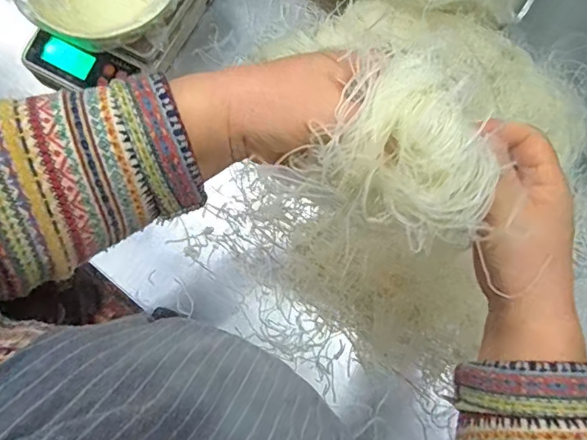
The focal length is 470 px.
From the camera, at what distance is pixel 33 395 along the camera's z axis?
0.196 meters

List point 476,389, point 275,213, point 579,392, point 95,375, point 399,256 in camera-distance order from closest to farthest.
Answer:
point 95,375 → point 579,392 → point 476,389 → point 399,256 → point 275,213

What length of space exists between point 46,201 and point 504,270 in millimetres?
260

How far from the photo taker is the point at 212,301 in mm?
529

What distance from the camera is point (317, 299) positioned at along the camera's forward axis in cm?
51.8

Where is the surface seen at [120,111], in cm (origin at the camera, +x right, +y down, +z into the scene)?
(-9.3, -5.8, 25.2)

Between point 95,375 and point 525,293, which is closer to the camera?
point 95,375

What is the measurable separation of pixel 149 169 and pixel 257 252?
0.938 feet

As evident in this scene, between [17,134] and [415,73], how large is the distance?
20.3cm

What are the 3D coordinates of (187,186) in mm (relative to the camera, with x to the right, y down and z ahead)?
(-62, -20, 277)

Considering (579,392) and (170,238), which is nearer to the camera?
(579,392)

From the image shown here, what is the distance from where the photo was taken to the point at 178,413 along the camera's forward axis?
227mm

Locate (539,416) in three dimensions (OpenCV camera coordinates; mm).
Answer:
(134, 106, 256)

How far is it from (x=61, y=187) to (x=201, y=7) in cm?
42.1

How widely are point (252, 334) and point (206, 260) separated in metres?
0.098

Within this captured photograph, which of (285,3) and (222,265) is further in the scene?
(285,3)

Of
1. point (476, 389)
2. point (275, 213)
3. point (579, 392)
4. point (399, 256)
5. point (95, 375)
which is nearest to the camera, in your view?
point (95, 375)

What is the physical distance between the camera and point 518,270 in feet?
0.908

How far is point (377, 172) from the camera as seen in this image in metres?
0.242

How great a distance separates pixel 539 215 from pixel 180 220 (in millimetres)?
384

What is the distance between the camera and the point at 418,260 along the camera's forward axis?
19.07 inches

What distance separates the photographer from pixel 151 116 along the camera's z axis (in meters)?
0.251

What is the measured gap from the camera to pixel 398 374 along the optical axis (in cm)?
50.0
